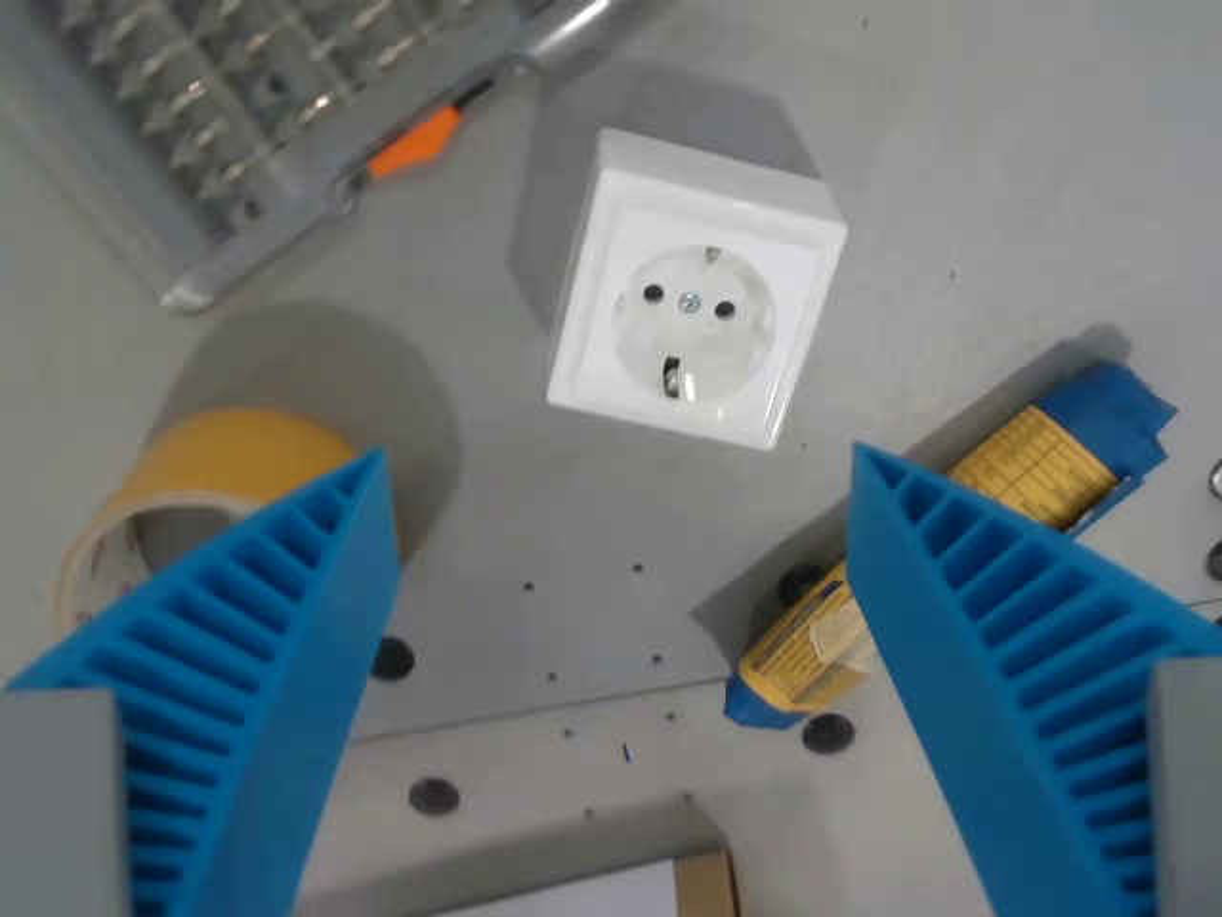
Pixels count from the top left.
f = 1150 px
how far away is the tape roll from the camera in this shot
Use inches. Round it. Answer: 12 inches
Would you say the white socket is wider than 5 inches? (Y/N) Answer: N
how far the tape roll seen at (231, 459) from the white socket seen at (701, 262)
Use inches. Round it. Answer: 5 inches
